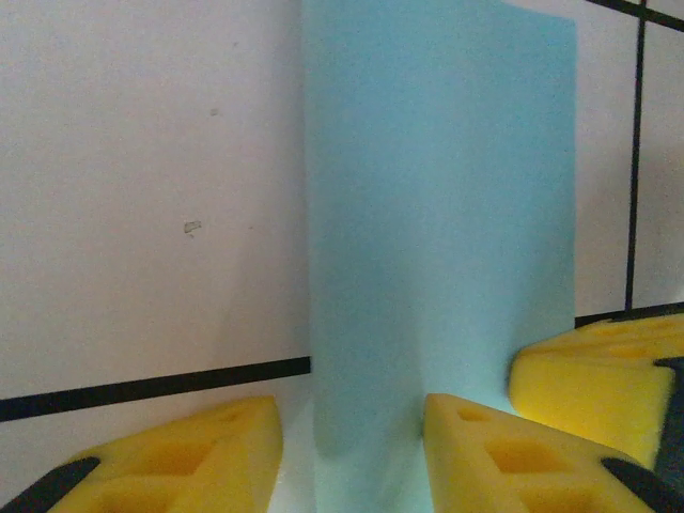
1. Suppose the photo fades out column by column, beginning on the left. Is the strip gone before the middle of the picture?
yes
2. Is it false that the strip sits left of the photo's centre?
no
